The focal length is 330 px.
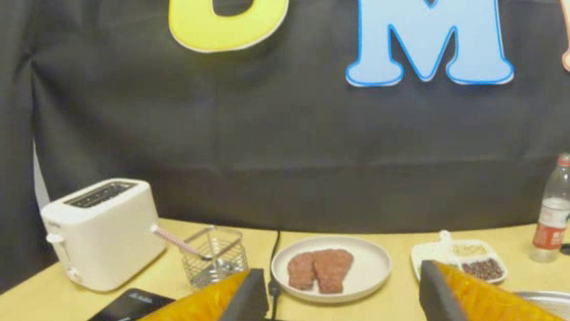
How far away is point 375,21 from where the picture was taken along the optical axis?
0.623 meters

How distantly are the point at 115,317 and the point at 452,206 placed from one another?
0.695 metres

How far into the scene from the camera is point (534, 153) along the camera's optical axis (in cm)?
58.0

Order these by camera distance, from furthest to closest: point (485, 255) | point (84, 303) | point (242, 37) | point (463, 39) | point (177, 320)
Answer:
1. point (242, 37)
2. point (463, 39)
3. point (485, 255)
4. point (84, 303)
5. point (177, 320)

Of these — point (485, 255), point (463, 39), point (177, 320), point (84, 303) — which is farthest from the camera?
point (463, 39)

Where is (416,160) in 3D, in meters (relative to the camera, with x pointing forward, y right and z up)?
(0.661, 0.280, -0.004)

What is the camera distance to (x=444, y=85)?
613 millimetres

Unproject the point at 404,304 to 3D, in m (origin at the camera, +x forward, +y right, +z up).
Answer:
(0.457, 0.180, -0.269)

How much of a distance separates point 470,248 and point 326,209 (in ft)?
1.090

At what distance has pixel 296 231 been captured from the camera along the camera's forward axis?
2.529ft

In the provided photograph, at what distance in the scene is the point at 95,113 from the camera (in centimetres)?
80.3

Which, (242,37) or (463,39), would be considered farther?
(242,37)

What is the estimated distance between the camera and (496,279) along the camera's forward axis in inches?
17.20

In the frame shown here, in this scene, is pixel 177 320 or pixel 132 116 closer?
pixel 177 320

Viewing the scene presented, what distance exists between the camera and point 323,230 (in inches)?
29.70

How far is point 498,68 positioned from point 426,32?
186 mm

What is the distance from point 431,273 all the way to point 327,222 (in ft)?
2.043

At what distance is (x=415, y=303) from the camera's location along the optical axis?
0.454 meters

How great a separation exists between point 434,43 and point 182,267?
0.748m

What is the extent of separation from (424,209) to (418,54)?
1.277 ft

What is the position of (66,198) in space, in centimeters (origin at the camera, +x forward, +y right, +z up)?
(53.6, -43.2, -9.6)

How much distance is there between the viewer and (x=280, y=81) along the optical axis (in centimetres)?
69.5
